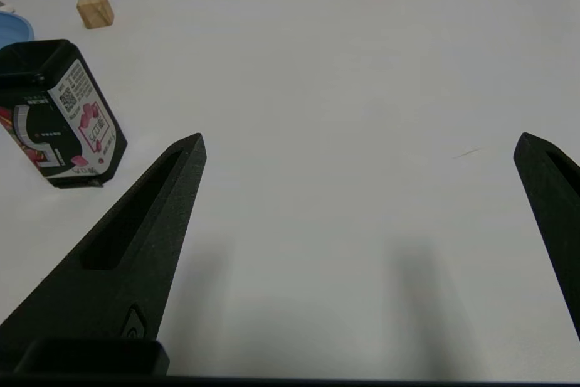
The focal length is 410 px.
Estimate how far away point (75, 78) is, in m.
0.225
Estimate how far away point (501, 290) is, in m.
0.195
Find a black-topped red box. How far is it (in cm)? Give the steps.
Location: (47, 114)
Opposite edges: (18, 144), (95, 81)
Span in the image = sqrt((95 - 18)^2 + (144 - 81)^2) = 99 px
Physical span ≈ 5.5 cm
Depth = focal length * physical span / span in the image = 410 * 5.5 / 99 = 22.8 cm
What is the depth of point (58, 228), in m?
0.235
